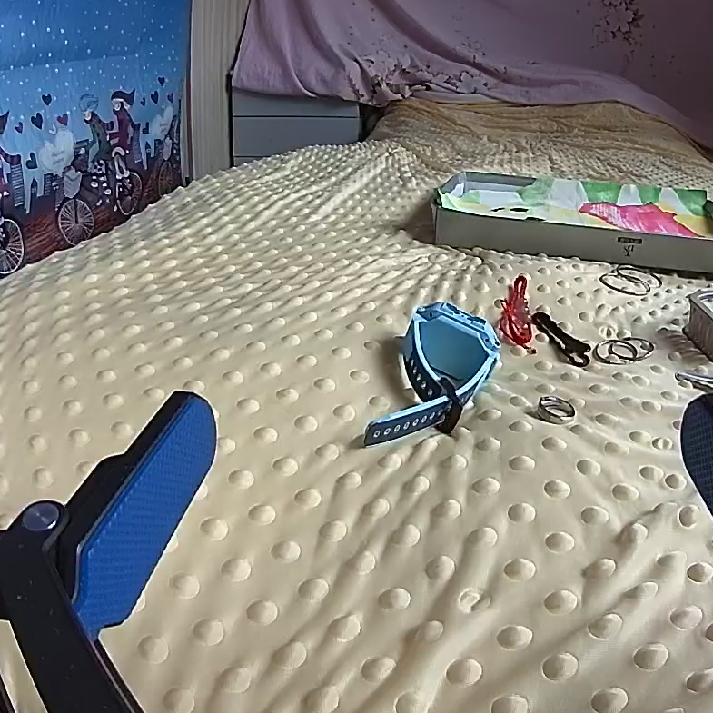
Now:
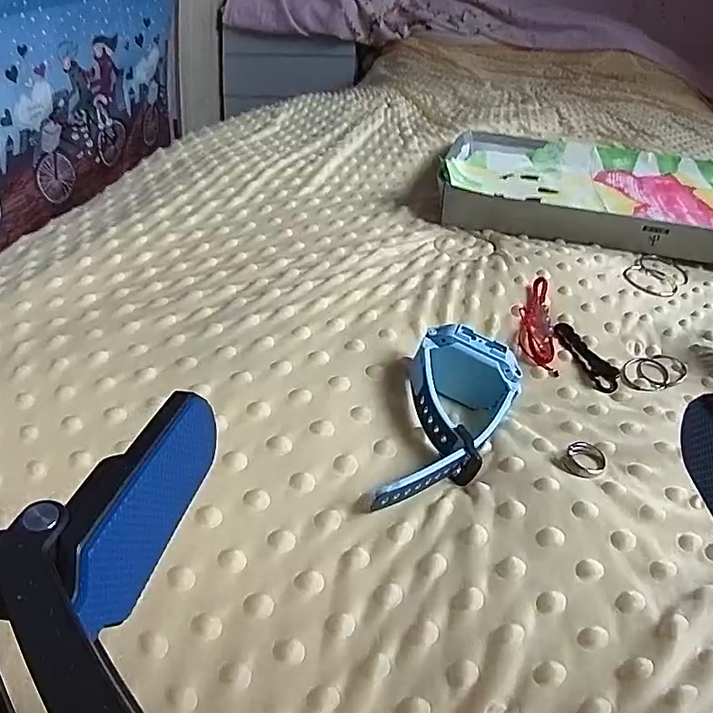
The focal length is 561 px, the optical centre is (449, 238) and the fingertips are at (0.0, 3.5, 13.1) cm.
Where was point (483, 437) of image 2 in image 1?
[464, 389]
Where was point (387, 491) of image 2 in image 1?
[378, 423]
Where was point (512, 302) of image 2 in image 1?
[495, 296]
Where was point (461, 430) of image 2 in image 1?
[445, 382]
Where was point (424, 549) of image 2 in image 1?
[410, 474]
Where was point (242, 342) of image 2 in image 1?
[257, 322]
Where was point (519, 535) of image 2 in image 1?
[495, 462]
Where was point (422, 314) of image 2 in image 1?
[415, 306]
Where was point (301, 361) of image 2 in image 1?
[308, 336]
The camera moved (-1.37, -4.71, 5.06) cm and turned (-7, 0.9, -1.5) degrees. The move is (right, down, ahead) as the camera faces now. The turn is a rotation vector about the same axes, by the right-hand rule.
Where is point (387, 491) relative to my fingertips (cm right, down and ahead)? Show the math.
Same point in image 1: (378, 423)
Lens distortion: too large to triangulate
Estimated depth ≈ 20.7 cm
Right of the camera ≈ -2.5 cm
Down from the camera ≈ 10.1 cm
Offset = (right, down, depth) - fingertips = (-2.5, 10.1, 20.7) - (0.0, 3.5, 13.1) = (-2.5, 6.6, 7.6) cm
Would closing now pinch that exact spot? no
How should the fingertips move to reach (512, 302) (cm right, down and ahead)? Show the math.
Same point in image 1: (495, 296)
Lens distortion: small
Corrected for the turn = (495, 296) rotated by (7, -0.9, 1.5) degrees = (485, 228)
Shift in y = 228 - 302 = -74 px
Pixels from centre = 228 - 238 = -10 px
Depth = (focal length * move down - pixels from centre * move ahead) / shift = (561 * (-4.71) - (-10) * 5.06) / (-74) = (-2642.31 - (-50.6)) / (-74) = -2591.71 / (-74) = 35.0 cm
Right of the camera = (x - centre x) * depth / focal length = (512 - 449) * 35.0 / 561 = 3.9 cm
Down from the camera = (y - centre y) * depth / focal length = (302 - 238) * 35.0 / 561 = 4.0 cm
Offset = (right, down, depth) - fingertips = (3.9, 4.0, 35.0) - (0.0, 3.5, 13.1) = (3.9, 0.5, 21.9) cm
Would closing now pinch that exact spot? no
